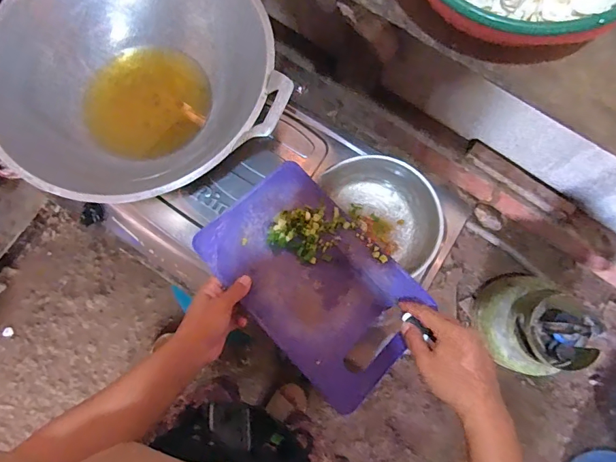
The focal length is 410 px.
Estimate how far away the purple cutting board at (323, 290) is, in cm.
52.5
